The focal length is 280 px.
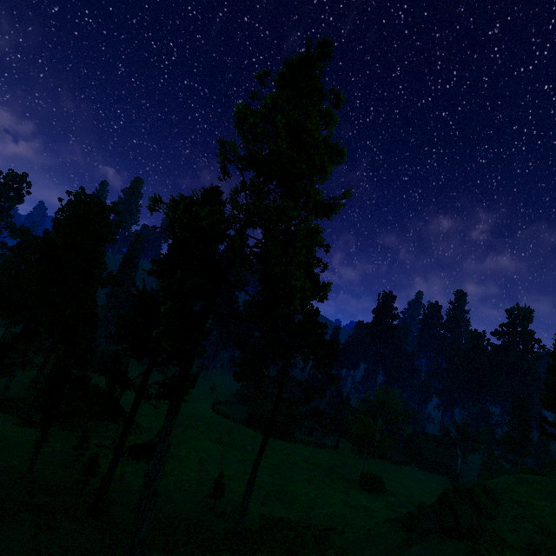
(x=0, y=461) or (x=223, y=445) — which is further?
(x=223, y=445)

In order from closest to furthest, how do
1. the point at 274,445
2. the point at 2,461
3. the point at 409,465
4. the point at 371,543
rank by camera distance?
the point at 371,543, the point at 2,461, the point at 274,445, the point at 409,465

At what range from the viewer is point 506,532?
22188 mm

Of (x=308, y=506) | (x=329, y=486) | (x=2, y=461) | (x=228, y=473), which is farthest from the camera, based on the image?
(x=329, y=486)

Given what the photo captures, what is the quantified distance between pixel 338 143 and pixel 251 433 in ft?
179

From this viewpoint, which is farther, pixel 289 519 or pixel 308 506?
pixel 308 506

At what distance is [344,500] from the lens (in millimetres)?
36906

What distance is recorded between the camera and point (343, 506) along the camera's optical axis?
34906 mm

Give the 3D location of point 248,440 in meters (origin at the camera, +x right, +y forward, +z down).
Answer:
(-5.65, 52.38, 30.69)

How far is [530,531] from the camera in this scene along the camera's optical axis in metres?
22.8

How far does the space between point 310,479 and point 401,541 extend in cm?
2220

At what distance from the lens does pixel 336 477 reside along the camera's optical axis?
47281 millimetres

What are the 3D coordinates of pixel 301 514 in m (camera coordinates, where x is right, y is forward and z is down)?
(2.66, 32.12, 27.36)

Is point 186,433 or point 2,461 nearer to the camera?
point 2,461

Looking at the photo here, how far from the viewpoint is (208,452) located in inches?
1772

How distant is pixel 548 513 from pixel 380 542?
1580 cm

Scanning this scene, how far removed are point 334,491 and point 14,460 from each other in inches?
1563

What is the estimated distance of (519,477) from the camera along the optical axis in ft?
103

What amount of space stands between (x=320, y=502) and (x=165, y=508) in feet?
62.3

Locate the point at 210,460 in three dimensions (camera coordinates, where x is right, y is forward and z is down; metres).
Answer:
(-10.30, 42.53, 27.84)

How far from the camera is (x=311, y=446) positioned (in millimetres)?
61688

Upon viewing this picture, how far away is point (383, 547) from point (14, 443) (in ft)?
135

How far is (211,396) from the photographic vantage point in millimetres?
79125
